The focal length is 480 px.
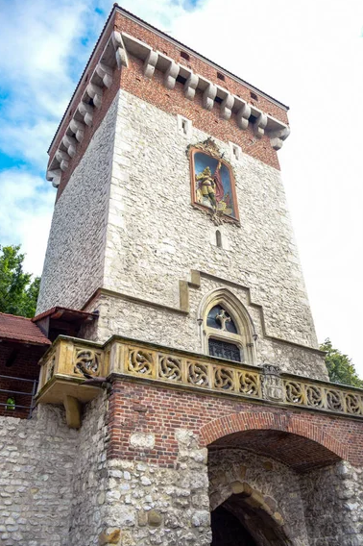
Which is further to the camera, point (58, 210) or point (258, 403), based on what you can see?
point (58, 210)

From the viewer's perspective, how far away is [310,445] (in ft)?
30.8

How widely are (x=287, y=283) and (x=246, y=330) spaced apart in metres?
2.91

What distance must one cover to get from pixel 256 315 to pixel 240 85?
986 centimetres

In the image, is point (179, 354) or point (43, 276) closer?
point (179, 354)

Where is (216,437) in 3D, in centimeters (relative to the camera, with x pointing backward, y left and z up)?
(-810, -60, -280)

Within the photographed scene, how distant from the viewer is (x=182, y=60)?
1654 cm

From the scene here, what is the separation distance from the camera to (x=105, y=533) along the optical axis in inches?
257

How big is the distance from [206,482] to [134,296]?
4370mm

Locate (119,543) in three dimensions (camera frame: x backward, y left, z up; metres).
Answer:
(-6.51, 0.85, -3.70)

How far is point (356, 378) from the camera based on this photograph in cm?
2784

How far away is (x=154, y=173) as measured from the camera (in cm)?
1351

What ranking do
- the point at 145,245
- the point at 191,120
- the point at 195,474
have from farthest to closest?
the point at 191,120 > the point at 145,245 > the point at 195,474

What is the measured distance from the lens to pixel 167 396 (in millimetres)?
7966

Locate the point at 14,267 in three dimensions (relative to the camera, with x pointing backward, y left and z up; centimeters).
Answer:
(-2017, 700, 22)

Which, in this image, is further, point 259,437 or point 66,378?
point 259,437

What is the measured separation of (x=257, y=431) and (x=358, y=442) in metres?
2.56

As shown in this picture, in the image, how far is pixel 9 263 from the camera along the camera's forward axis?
20.1 meters

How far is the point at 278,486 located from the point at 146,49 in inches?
522

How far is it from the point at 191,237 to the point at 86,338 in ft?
14.7

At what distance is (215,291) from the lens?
1229 centimetres

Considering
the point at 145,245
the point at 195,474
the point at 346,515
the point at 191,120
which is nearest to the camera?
the point at 195,474

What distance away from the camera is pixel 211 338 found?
11627 mm
